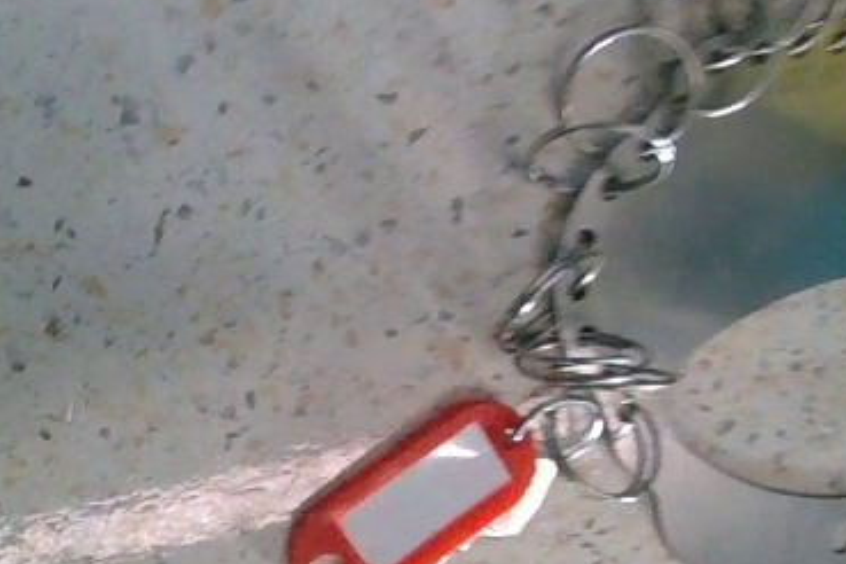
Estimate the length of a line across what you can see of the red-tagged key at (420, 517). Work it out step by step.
Physical size ≈ 2.4 cm
Endpoints: (371, 452), (450, 556)
Apparent size = sqrt((450 - 371)^2 + (556 - 452)^2) = 131 px
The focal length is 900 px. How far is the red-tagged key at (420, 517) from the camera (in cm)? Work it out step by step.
Depth = focal length * physical size / apparent size = 900 * 2.4 / 131 = 16.5 cm
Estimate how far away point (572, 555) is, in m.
0.18
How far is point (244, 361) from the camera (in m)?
0.14
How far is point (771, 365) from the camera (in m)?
0.18
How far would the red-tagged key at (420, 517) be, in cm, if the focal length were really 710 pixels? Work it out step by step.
Depth = focal length * physical size / apparent size = 710 * 2.4 / 131 = 13.0 cm
